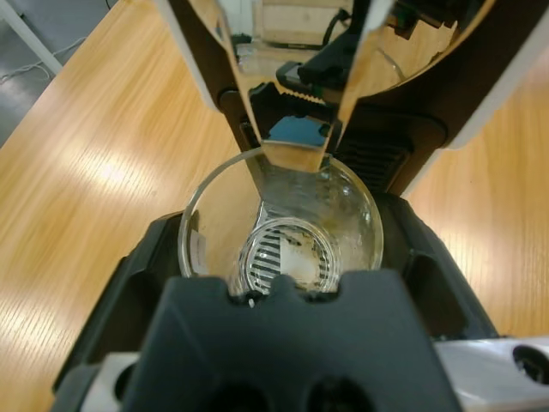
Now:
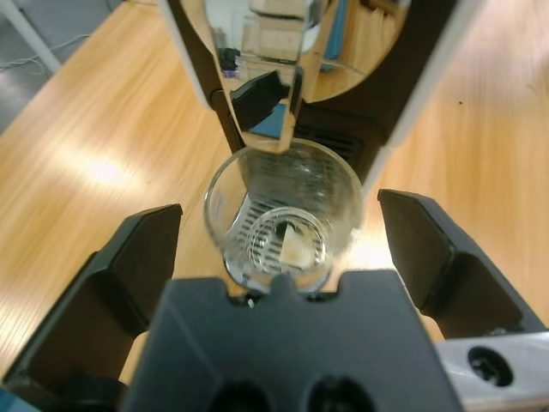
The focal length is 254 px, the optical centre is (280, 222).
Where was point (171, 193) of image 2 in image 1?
[178, 203]
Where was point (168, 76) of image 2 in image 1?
[170, 75]
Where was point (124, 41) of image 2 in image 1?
[122, 40]
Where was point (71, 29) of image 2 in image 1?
[73, 32]
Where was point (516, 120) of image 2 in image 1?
out of view
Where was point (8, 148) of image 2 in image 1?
[8, 162]
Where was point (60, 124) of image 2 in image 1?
[60, 133]
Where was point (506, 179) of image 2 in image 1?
out of view
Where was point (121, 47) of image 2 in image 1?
[119, 47]
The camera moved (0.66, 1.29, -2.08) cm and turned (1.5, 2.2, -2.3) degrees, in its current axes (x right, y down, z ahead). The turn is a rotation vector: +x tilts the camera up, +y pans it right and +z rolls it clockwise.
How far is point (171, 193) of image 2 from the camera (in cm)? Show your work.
Same point in image 1: (178, 203)
Lens distortion: small
Corrected for the turn = (178, 203) rotated by (-1.5, -2.2, 2.3) degrees = (167, 205)
Disparity in y = 205 − 193 = 12 px
Pixels from centre = 205 − 222 = -17 px
Depth = (focal length × move down − pixels from centre × move ahead) / disparity = (254 × 1.29 − (-17) × (-2.08)) / 12 = (327.66 − 35.36) / 12 = 292.3 / 12 = 24.4 cm
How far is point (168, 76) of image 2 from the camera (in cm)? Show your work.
Same point in image 1: (170, 75)
Lens distortion: small
Corrected for the turn = (170, 75) rotated by (-1.5, -2.2, 2.3) degrees = (166, 77)
Disparity in x = 166 − 168 = -2 px, too small to triangulate
Estimated depth ≈ 31.0 cm
